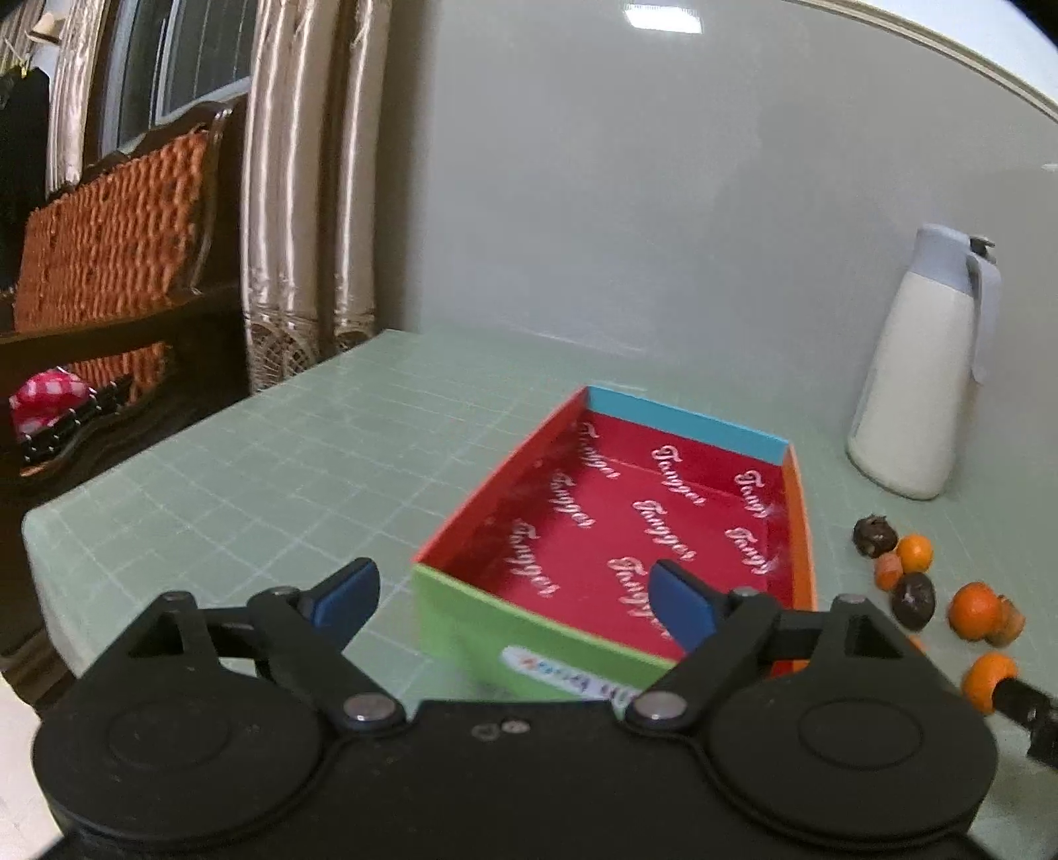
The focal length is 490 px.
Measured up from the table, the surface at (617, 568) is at 0.0 cm.
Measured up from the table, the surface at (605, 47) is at 40.7 cm.
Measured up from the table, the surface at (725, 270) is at 14.7 cm.
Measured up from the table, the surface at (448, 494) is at 0.0 cm.
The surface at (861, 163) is 32.0 cm above the table.
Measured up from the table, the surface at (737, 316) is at 9.7 cm.
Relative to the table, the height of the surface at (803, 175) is 28.2 cm.
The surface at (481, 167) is 23.2 cm above the table.
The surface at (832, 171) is 29.8 cm above the table.
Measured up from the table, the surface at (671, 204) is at 21.1 cm.
